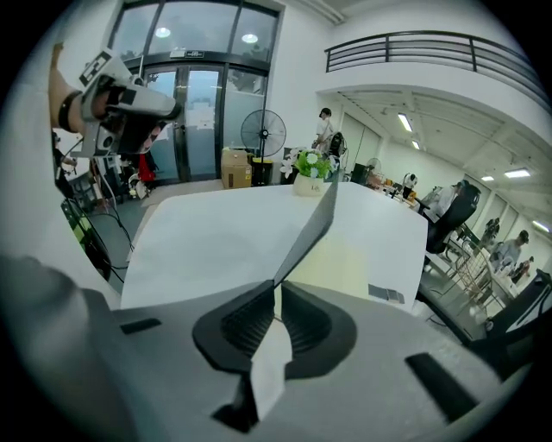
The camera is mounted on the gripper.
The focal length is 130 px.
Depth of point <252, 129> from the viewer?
Close to 2.23 meters.
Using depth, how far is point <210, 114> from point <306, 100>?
I get 2.21 meters.
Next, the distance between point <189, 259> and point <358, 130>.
They're about 5.93 meters apart.
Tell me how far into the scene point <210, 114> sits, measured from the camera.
Maybe 2.09 meters.
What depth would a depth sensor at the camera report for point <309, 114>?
About 2.66 meters.
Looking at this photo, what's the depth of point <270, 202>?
Its depth is about 0.43 meters.
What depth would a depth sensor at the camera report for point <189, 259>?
Somewhere near 0.20 meters.
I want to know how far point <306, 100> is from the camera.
Approximately 2.44 meters.
